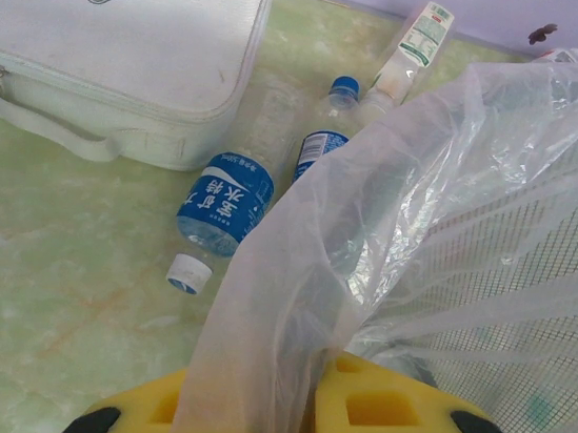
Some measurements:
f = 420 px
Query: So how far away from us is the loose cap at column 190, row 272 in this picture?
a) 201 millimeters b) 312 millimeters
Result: b)
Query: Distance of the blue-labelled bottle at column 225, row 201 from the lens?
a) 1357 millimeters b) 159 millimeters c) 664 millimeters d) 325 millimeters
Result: d)
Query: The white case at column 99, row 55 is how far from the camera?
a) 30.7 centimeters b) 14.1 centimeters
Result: a)
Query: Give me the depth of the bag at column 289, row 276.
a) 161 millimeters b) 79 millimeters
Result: b)
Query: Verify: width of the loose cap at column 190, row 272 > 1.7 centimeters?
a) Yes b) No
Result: a)
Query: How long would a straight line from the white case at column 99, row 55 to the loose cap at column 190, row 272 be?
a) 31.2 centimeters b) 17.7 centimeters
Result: b)
